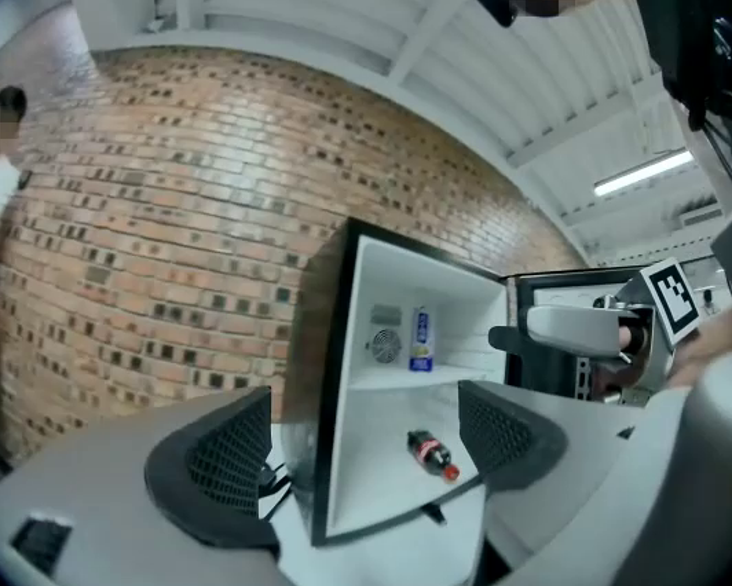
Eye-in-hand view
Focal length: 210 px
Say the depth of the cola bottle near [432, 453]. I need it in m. 0.351 meters
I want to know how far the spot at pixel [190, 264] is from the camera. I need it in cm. 55.6 centimeters
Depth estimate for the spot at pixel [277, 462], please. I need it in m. 0.393 meters
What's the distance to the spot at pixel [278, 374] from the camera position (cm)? 63.8 centimeters
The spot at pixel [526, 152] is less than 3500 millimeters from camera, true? yes
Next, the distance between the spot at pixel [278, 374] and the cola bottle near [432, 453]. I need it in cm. 51.1 centimeters
